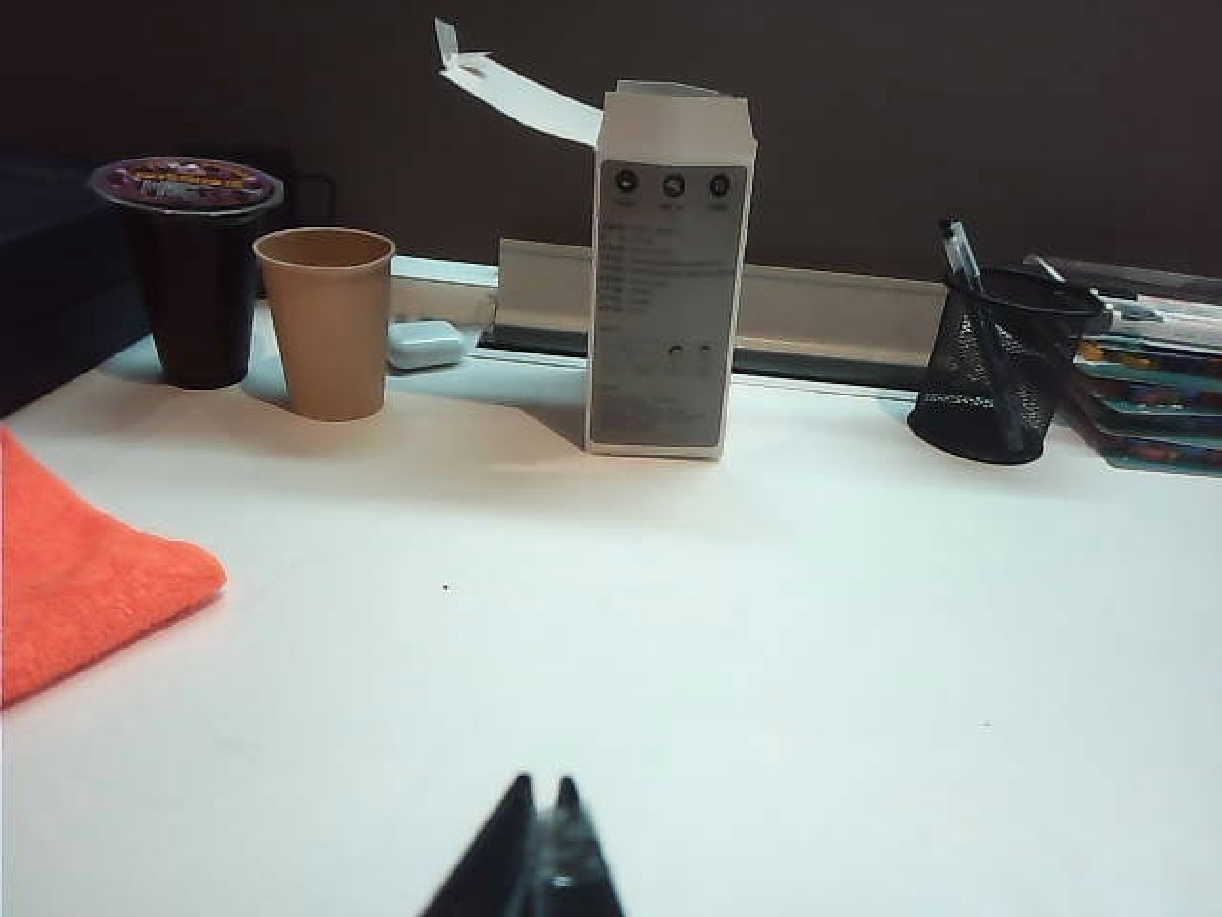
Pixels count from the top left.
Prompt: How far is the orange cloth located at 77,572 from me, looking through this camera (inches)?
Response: roughly 13.4 in

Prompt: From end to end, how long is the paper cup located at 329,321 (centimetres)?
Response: roughly 11.1 cm

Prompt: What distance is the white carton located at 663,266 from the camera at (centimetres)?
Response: roughly 44.2 cm

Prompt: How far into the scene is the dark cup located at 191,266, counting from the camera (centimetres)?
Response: roughly 46.7 cm

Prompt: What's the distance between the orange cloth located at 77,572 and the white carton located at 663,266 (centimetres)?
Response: roughly 29.1 cm

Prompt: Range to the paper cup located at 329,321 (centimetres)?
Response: roughly 46.6 cm

